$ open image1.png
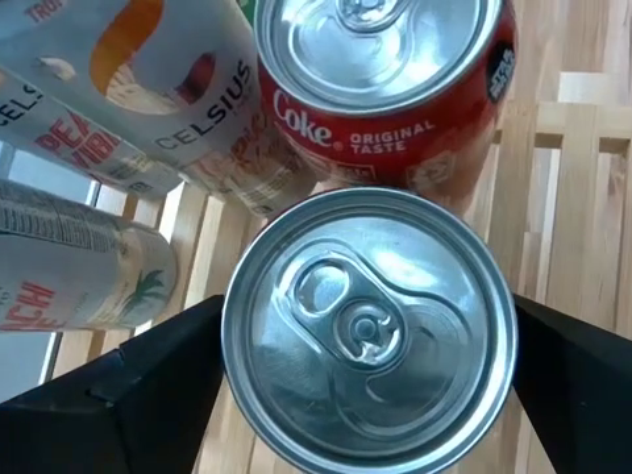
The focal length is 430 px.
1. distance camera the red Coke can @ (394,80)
8.4 centimetres
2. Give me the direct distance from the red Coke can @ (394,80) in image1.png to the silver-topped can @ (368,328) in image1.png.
4.9 centimetres
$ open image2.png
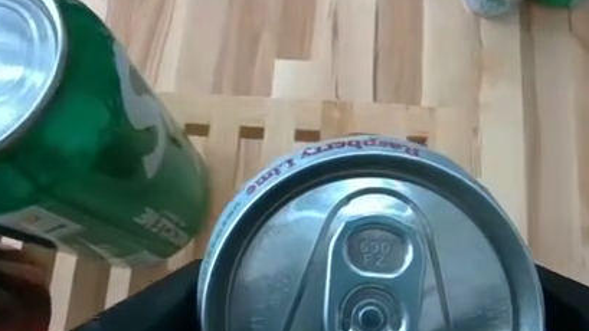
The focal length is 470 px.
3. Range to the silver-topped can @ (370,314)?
7.8 centimetres
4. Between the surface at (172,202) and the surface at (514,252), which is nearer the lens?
the surface at (514,252)
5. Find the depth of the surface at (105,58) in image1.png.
9.3 centimetres
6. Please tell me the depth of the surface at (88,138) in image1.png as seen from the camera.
17.4 centimetres
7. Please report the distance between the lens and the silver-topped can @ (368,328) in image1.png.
8.2 centimetres
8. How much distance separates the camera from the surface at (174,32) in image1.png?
9.8 centimetres
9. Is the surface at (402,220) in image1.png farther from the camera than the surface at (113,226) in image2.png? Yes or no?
no
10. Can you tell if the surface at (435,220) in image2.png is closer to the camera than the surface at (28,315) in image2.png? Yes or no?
yes
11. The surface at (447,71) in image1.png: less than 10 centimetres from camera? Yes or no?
yes
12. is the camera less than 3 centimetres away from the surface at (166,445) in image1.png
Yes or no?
no
